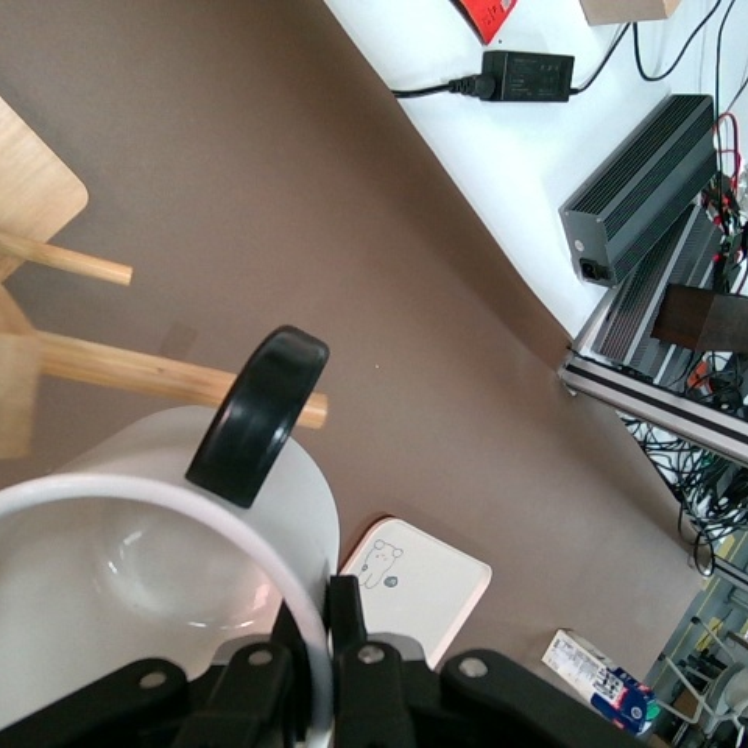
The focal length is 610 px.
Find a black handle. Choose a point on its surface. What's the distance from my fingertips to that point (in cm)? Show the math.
Where the fingertips would meet: at (327, 608), depth ≈ 16.4 cm
Black handle: at (259, 415), depth ≈ 13.9 cm
Ahead = object depth − fingertip depth = 13.9 − 16.4 = -2.5 cm
Right of the fingertips ≈ -1.4 cm
Down from the fingertips ≈ -5.4 cm
Total distance = √(ahead² + right² + down²) = √((-2.5)² + (-1.4)² + (-5.4)²) = 6.1 cm
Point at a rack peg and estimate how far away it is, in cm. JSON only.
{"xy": [159, 374], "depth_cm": 19.7}
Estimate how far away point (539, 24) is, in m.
0.611
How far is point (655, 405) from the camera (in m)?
0.755
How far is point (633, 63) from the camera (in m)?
0.720
